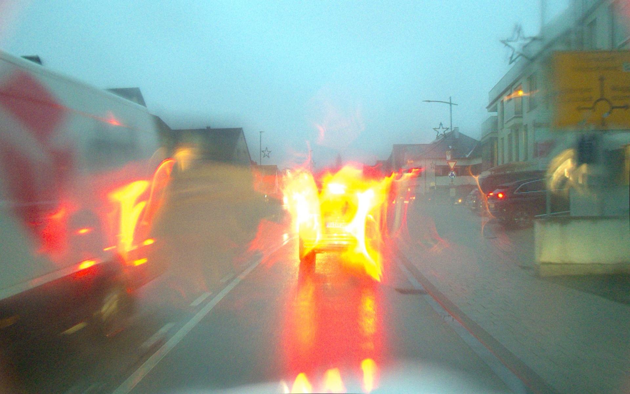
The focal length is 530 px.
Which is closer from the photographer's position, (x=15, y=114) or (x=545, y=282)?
(x=15, y=114)

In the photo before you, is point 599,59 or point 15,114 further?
point 599,59

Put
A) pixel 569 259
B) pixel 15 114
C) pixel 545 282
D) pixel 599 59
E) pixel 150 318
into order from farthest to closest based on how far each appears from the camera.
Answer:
pixel 599 59
pixel 569 259
pixel 545 282
pixel 150 318
pixel 15 114

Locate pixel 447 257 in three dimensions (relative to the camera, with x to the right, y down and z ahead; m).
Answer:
(2.99, 1.44, 12.48)

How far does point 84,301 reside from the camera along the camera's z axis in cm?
470

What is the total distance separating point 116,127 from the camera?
5.83 metres

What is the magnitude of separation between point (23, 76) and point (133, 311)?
2793 mm

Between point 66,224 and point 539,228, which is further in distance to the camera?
point 539,228

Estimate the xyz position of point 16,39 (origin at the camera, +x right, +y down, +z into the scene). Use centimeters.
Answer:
(-228, -110, 397)

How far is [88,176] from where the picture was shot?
4.99 meters

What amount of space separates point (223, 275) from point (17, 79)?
628 centimetres

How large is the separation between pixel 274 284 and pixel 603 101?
22.8 feet

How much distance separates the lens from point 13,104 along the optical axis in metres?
3.91

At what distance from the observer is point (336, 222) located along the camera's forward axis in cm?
1137

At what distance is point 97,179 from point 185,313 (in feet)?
8.17

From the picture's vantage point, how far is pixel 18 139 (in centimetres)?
390

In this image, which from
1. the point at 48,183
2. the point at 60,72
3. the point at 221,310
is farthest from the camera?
the point at 221,310

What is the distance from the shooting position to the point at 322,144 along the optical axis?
11371 mm

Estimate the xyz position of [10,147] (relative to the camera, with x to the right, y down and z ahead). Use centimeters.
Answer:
(-221, -31, 378)

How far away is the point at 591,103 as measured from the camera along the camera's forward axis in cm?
999

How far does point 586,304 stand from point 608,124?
4.41 meters

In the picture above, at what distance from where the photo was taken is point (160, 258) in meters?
6.64

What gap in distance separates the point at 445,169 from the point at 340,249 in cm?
3258
